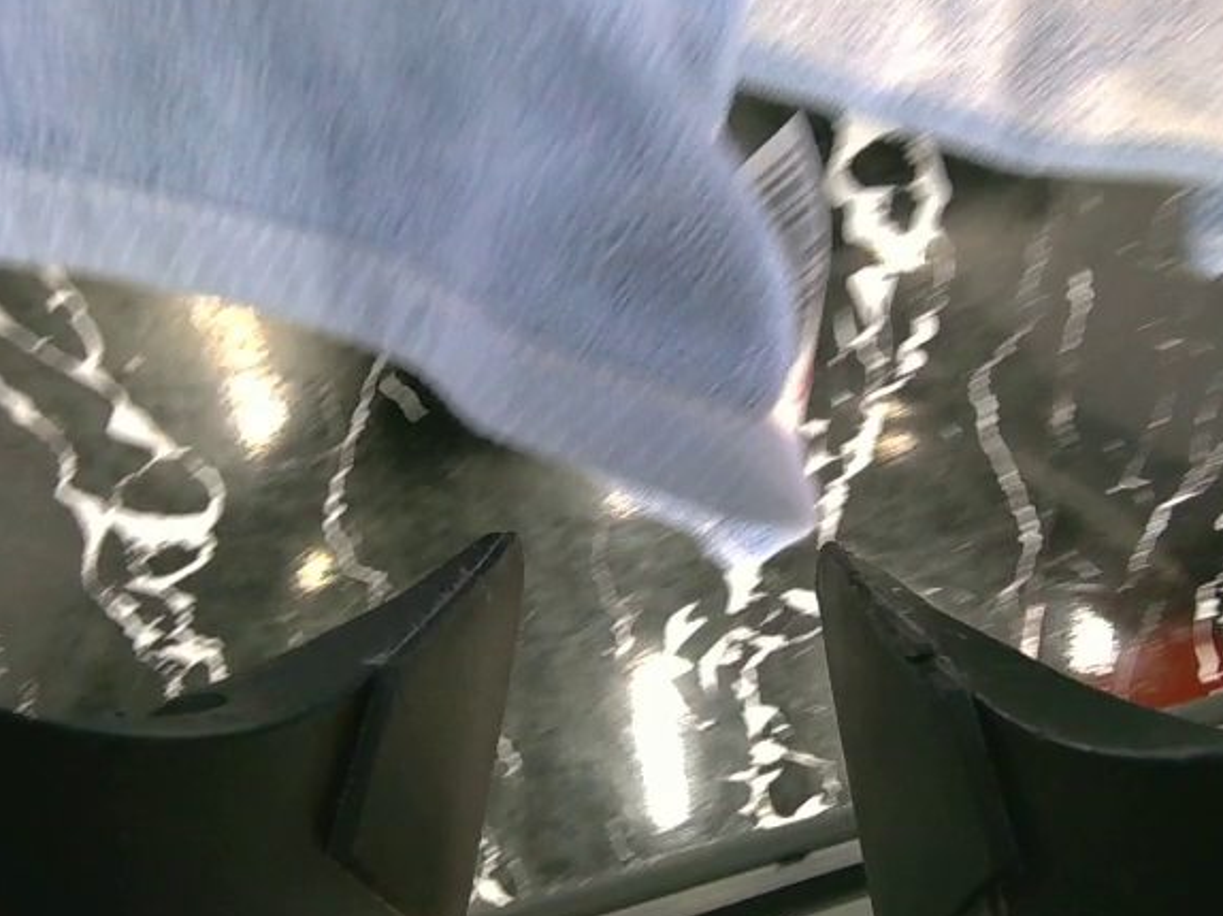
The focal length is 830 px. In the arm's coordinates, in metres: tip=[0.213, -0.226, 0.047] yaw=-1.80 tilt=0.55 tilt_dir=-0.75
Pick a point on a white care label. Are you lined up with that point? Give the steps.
White care label: at (785, 175)
Where the gripper would land: (621, 482)
Offset right in the image ≈ 0.033 m
Offset up in the image ≈ 0.064 m
Image right, in the arm's axes = (cos(yaw), sin(yaw)) = (cos(-1.80), sin(-1.80)) = (-0.227, -0.974)
Image up, in the arm's axes = (-sin(yaw), cos(yaw)) = (0.974, -0.227)
Move = offset right · image right + offset up · image up = 0.033 · (-0.227, -0.974) + 0.064 · (0.974, -0.227) = (0.055, -0.047) m
Goal = tip + move = (0.213, -0.226) + (0.055, -0.047) = (0.268, -0.273) m
Length of the move = √(0.055² + (-0.047)²) = 0.072 m
Lined up (within 0.02 m)? 0.072 ≥ 0.02, so no
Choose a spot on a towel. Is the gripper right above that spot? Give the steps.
Towel: at (1196, 62)
Where the gripper would land: (621, 482)
Offset right in the image ≈ 0.109 m
Offset up in the image ≈ 0.086 m
Image right, in the arm's axes = (cos(yaw), sin(yaw)) = (cos(-1.80), sin(-1.80)) = (-0.227, -0.974)
Image up, in the arm's axes = (-sin(yaw), cos(yaw)) = (0.974, -0.227)
Move = offset right · image right + offset up · image up = 0.109 · (-0.227, -0.974) + 0.086 · (0.974, -0.227) = (0.059, -0.126) m
Goal = tip + move = (0.213, -0.226) + (0.059, -0.126) = (0.272, -0.352) m
Length of the move = √(0.059² + (-0.126)²) = 0.139 m
Lined up (within 0.02 m)? 0.139 ≥ 0.02, so no
